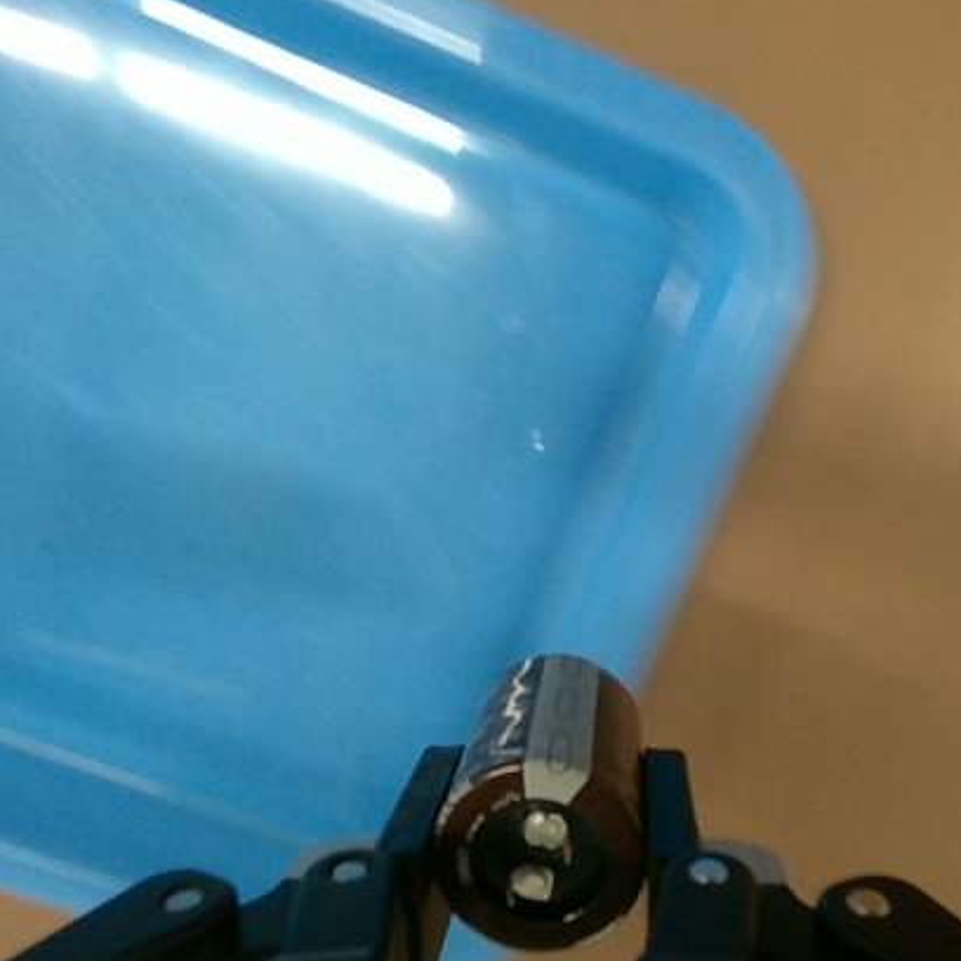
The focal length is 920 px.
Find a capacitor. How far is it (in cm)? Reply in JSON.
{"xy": [540, 856], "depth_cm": 13.1}
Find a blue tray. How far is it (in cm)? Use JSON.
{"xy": [321, 328], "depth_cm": 24.9}
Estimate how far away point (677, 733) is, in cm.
28.2
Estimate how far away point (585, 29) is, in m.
0.235
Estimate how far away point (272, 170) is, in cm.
23.9
